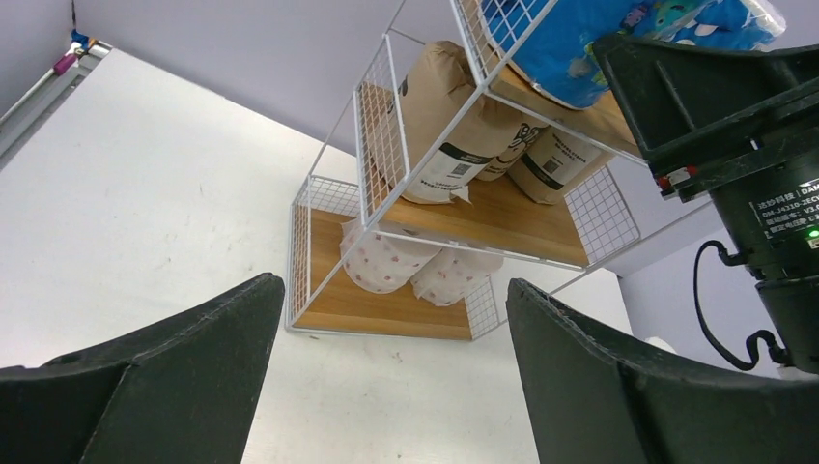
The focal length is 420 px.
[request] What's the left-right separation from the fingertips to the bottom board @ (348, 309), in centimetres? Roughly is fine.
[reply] For the bottom board @ (348, 309): 8 centimetres to the left.
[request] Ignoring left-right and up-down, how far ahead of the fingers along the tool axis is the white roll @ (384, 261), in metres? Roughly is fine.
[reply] About 0.25 metres, forward only.
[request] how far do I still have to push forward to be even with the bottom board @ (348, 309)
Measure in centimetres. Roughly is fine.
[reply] 21 centimetres along the approach axis.
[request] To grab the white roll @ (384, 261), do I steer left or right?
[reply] It's left for the white roll @ (384, 261).
